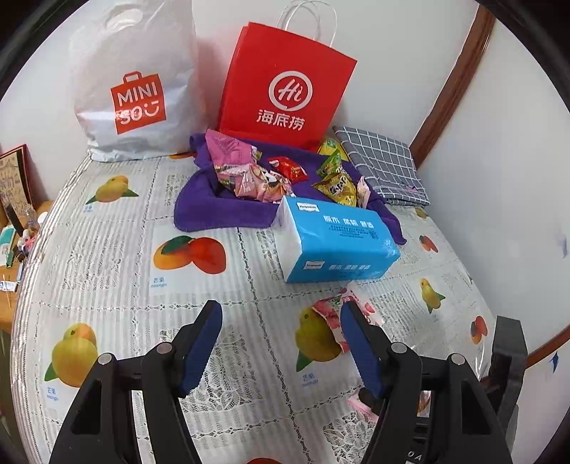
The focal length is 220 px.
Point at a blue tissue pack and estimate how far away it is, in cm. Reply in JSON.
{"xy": [323, 240], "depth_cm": 22.4}
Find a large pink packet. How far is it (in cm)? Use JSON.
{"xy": [226, 150], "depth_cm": 31.0}
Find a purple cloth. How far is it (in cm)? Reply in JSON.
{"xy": [205, 205], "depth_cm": 24.1}
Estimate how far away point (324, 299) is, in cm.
23.6
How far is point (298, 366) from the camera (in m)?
0.18
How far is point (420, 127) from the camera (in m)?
0.60
